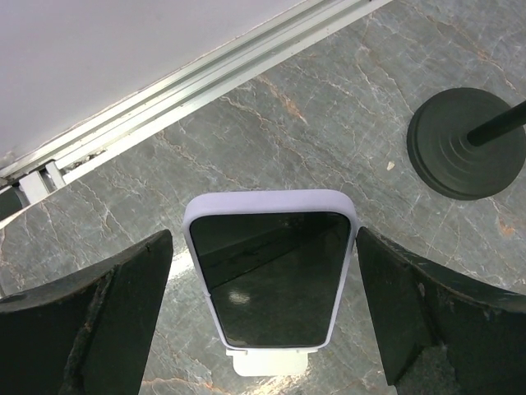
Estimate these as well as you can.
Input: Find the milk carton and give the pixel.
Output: No milk carton visible
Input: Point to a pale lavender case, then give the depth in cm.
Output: (269, 276), 16.1 cm
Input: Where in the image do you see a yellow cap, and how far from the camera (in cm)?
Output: Not in this picture
